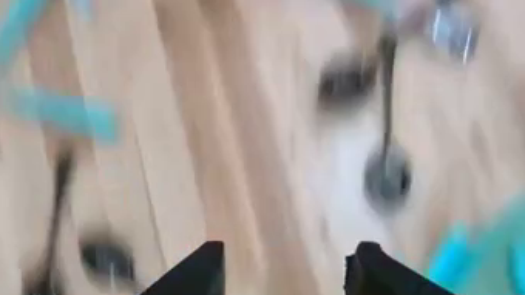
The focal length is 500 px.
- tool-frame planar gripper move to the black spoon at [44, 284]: left by 187 mm; down by 193 mm
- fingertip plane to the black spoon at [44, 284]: 294 mm
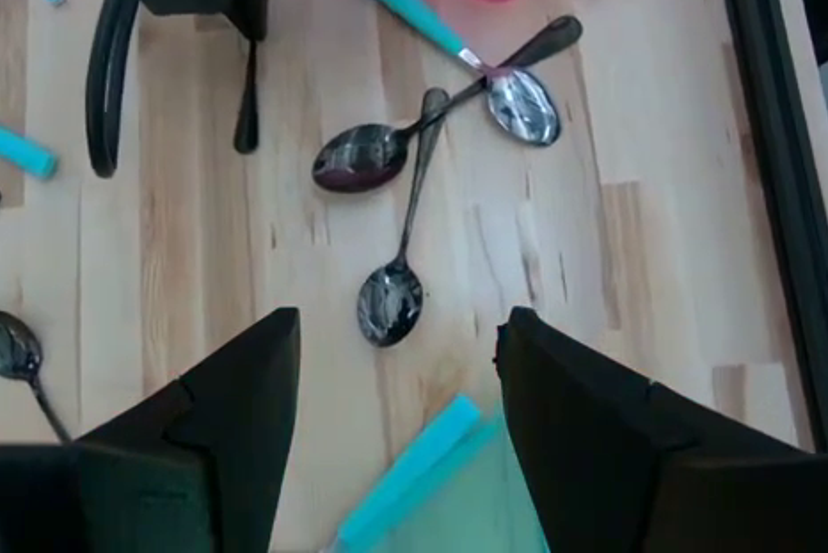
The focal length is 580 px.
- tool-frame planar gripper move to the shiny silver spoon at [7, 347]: left by 231 mm; down by 144 mm
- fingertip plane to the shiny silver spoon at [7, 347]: 228 mm
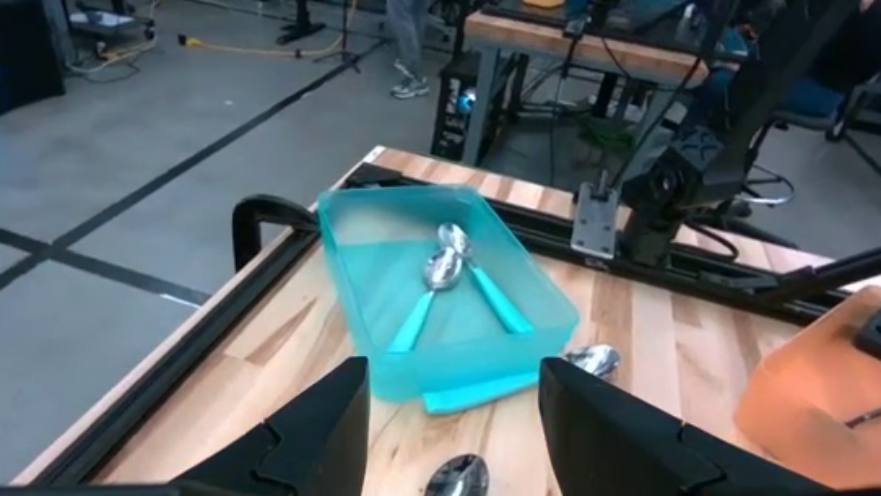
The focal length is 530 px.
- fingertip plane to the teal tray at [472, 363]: 289 mm
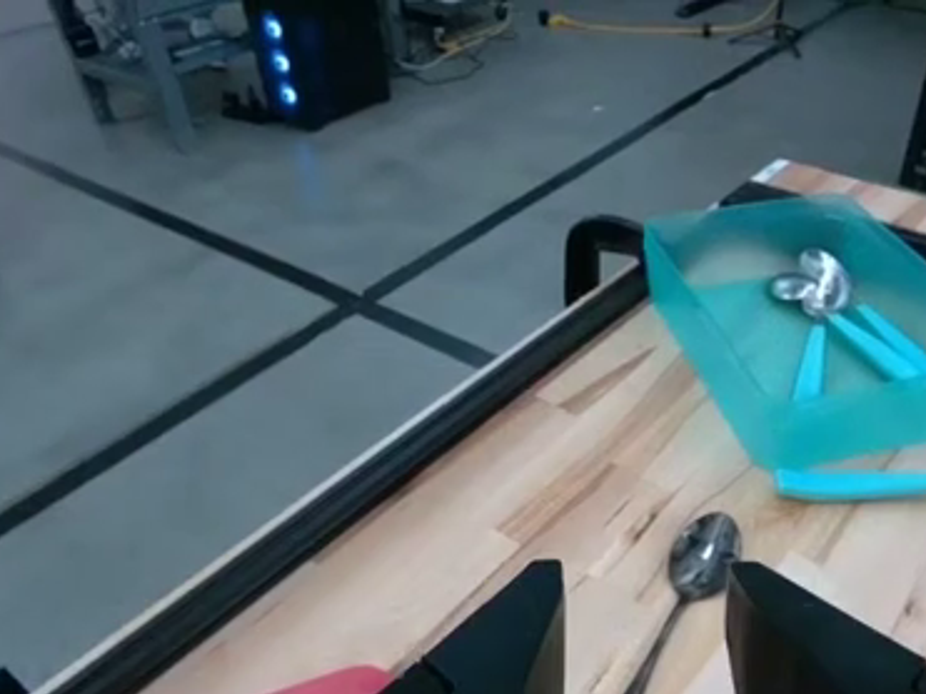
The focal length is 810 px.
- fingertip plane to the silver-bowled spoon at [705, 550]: 318 mm
